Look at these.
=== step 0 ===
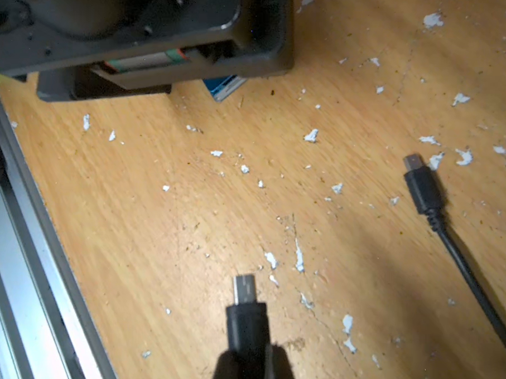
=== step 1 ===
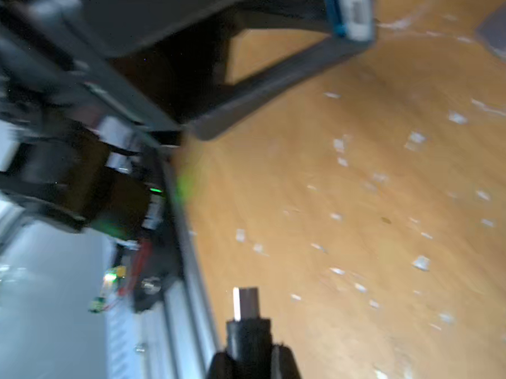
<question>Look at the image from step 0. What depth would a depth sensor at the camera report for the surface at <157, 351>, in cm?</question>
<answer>Relative to the camera, the surface at <157, 351> sits at a depth of 20 centimeters.</answer>
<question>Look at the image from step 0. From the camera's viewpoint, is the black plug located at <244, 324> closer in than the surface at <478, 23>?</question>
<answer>Yes</answer>
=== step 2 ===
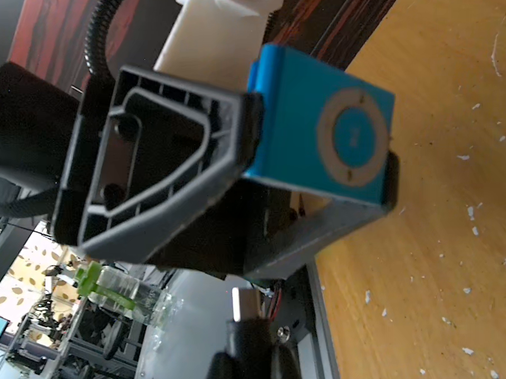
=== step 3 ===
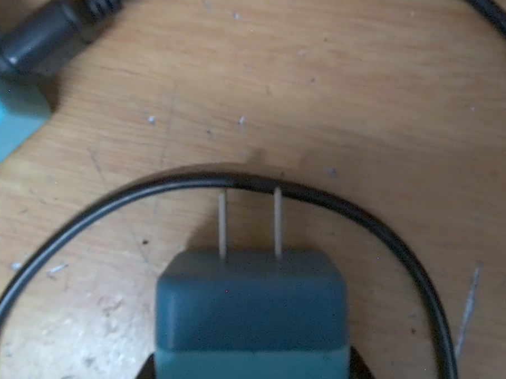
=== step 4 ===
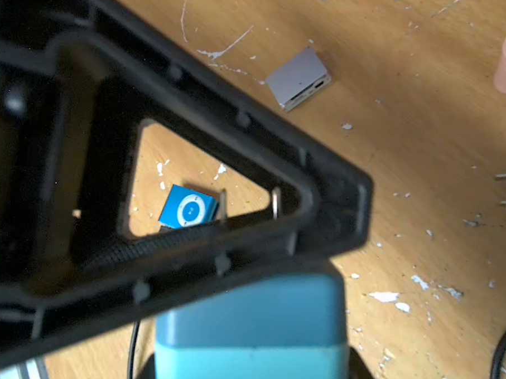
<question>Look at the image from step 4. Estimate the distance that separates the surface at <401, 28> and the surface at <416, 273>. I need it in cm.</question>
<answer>The surface at <401, 28> and the surface at <416, 273> sit about 15 centimeters from each other.</answer>
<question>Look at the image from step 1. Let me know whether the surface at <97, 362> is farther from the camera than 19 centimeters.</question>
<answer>Yes</answer>
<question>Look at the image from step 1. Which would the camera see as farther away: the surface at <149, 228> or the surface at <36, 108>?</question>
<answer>Of the surface at <149, 228> and the surface at <36, 108>, the one sitting further away is the surface at <149, 228>.</answer>
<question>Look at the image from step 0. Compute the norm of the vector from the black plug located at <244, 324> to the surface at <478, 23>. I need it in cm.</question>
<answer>From the black plug located at <244, 324> to the surface at <478, 23> it is 17 centimeters.</answer>
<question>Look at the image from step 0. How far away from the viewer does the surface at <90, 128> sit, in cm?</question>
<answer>From where the picture was taken, the surface at <90, 128> is about 24 centimeters away.</answer>
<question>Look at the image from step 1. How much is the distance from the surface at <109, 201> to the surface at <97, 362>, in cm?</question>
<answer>From the surface at <109, 201> to the surface at <97, 362> it is 16 centimeters.</answer>
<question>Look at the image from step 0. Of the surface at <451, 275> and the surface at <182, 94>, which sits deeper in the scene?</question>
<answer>Of the surface at <451, 275> and the surface at <182, 94>, the one farther from the camera is the surface at <182, 94>.</answer>
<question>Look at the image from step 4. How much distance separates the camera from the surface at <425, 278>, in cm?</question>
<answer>The camera is separated from the surface at <425, 278> by 21 centimeters.</answer>
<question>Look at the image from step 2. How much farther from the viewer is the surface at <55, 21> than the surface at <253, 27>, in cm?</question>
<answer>Relative to the surface at <253, 27>, the surface at <55, 21> is further back by 45 centimeters.</answer>
